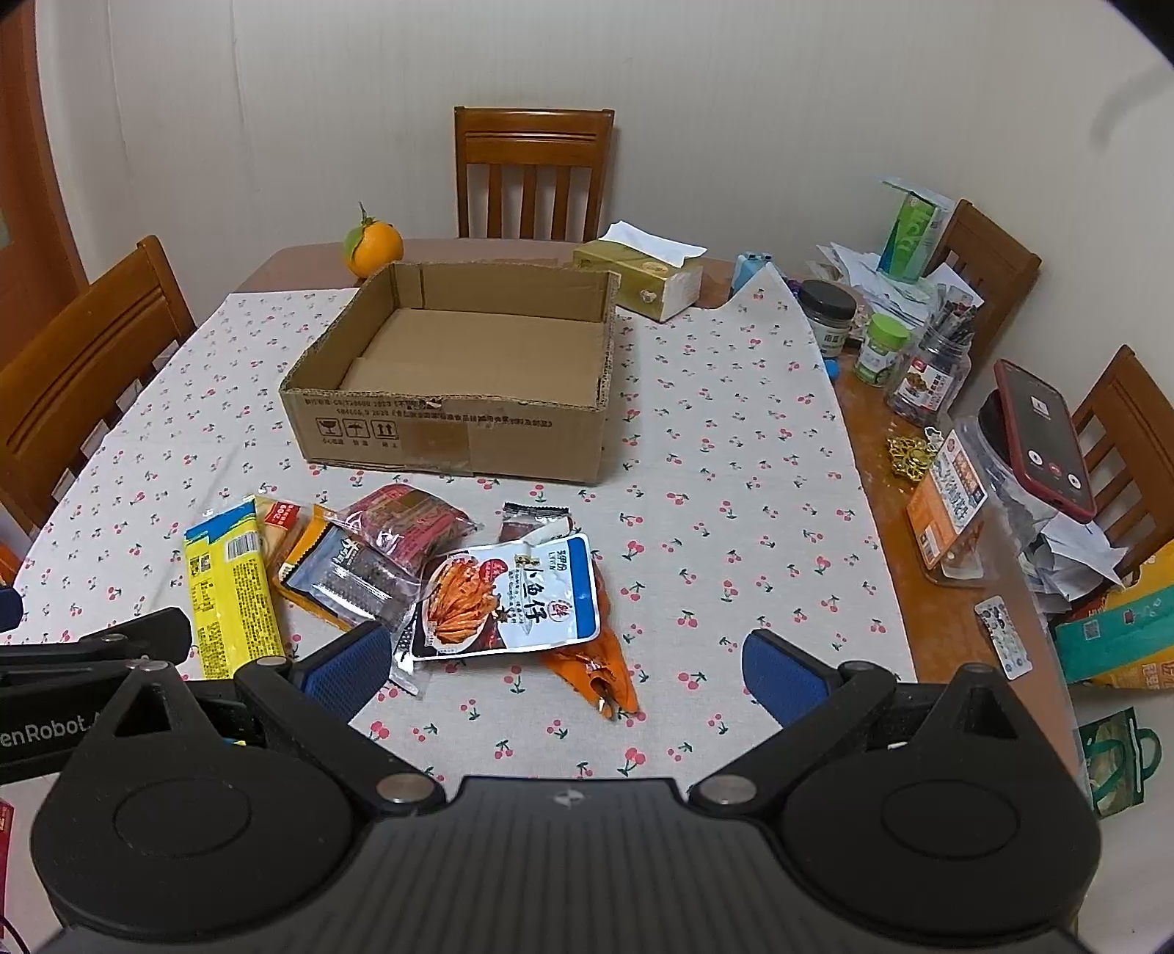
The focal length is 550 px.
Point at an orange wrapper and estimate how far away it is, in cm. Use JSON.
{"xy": [596, 671], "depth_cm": 29.9}
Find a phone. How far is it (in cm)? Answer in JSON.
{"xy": [1029, 395], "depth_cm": 30.7}
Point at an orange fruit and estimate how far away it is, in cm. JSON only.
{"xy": [373, 243], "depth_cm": 62.0}
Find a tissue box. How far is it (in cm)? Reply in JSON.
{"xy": [654, 289], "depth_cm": 58.2}
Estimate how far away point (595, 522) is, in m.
0.409
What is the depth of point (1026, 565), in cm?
39.8
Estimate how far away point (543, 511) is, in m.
0.410
